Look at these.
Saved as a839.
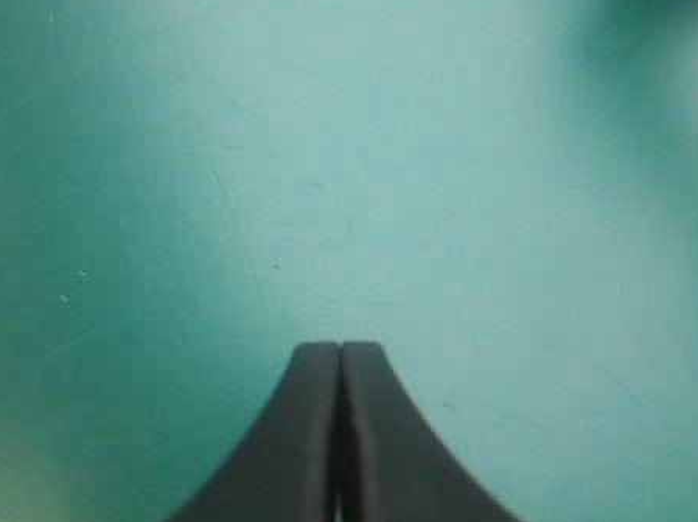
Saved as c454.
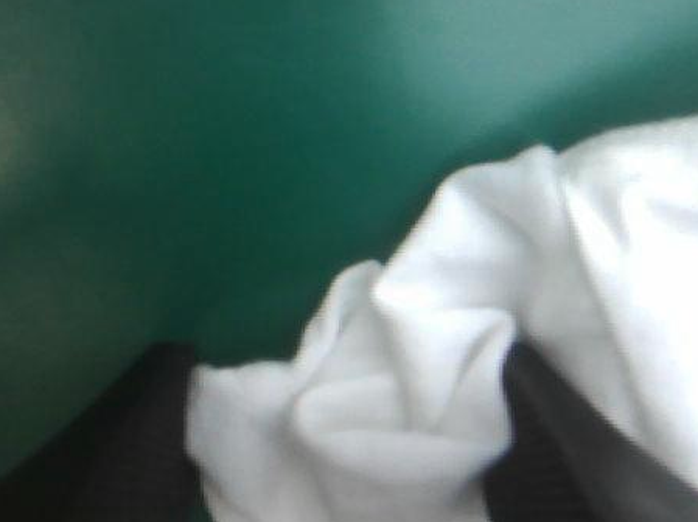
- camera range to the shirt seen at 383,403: 11.9cm
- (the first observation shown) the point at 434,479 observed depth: 8.1cm
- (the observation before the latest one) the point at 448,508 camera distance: 7.6cm
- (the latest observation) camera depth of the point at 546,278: 10.9cm
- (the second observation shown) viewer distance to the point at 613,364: 11.2cm
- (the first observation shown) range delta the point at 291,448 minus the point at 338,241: -27.8cm
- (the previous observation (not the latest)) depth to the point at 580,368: 36.1cm
